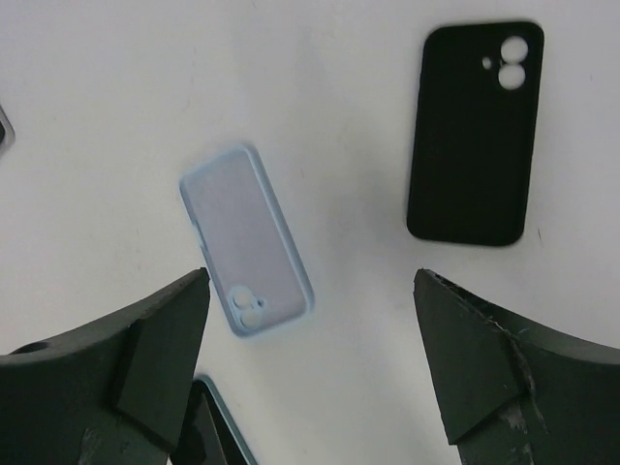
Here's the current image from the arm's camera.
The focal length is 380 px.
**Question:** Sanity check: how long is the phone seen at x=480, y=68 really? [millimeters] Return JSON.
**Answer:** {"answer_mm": 153}

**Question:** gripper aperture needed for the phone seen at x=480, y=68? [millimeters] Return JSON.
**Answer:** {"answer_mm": 78}

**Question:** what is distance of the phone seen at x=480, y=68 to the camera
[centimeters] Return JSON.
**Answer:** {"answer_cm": 26.2}

